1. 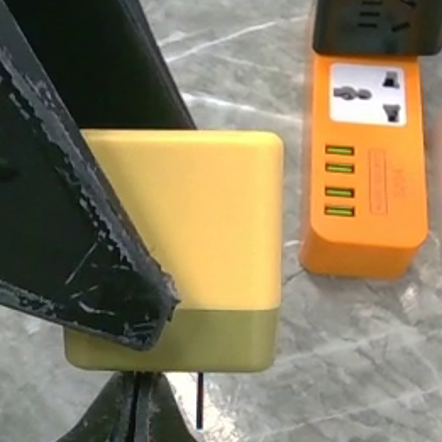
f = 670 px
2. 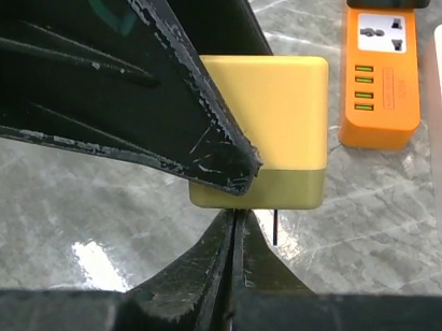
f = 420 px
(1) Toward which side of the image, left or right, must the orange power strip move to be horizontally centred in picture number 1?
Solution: left
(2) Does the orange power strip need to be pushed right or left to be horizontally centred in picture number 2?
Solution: left
